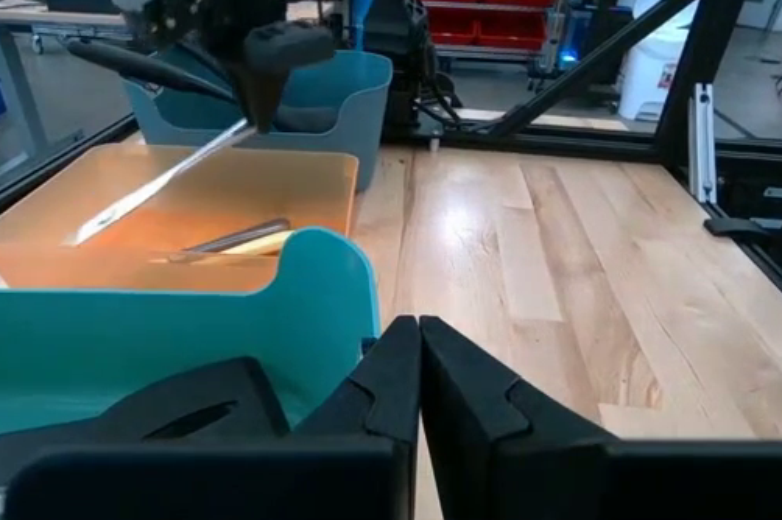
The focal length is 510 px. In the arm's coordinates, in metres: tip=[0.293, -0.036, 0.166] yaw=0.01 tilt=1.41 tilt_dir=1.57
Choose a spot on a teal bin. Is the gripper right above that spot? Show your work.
Teal bin: at (105, 337)
Going straight down, the gripper lands: below the image
Error right in the image ≈ -0.158 m
Error up in the image ≈ 0.141 m
Image right, in the arm's axes = (cos(yaw), sin(yaw)) = (cos(0.01), sin(0.01)) = (1.000, 0.010)
Image up, in the arm's axes = (-sin(yaw), cos(yaw)) = (-0.010, 1.000)
Move = error right · image right + error up · image up = -0.158 · (1.000, 0.010) + 0.141 · (-0.010, 1.000) = (-0.159, 0.139) m
New position = tip + move = (0.293, -0.036) + (-0.159, 0.139) = (0.134, 0.103) m
Distance to move = √((-0.159)² + 0.139²) = 0.211 m
Lined up (within 0.02 m)? 0.211 ≥ 0.02, so no
